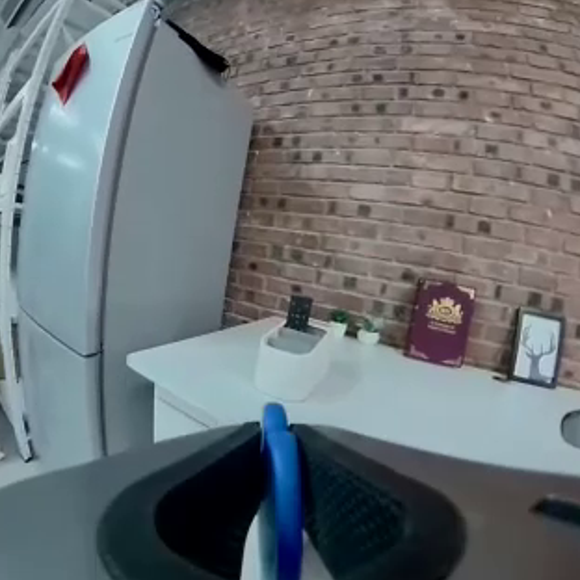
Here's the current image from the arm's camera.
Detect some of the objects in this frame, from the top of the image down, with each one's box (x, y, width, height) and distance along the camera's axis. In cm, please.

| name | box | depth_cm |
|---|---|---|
| red cloth | [52, 45, 37, 59] | 55.3 |
| dark red book | [405, 279, 71, 87] | 71.0 |
| small potted plant | [357, 318, 26, 28] | 79.6 |
| white tissue box | [255, 325, 81, 77] | 42.9 |

